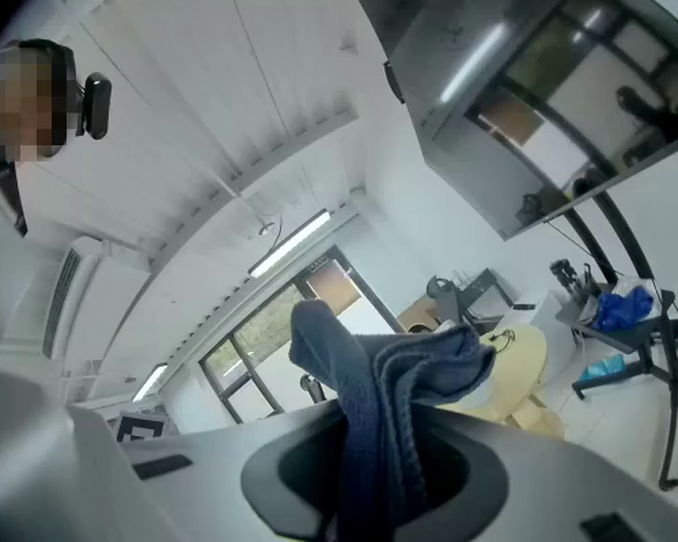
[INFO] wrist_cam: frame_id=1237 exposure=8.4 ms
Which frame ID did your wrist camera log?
Frame ID 1237

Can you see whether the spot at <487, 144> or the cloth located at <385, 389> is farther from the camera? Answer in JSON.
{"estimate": "spot at <487, 144>"}

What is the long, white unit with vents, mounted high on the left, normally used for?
Cooling or heating the room

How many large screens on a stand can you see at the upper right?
There is one large screen.

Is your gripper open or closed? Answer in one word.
Closed

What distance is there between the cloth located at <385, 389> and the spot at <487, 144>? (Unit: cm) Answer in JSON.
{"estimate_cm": 74.9}

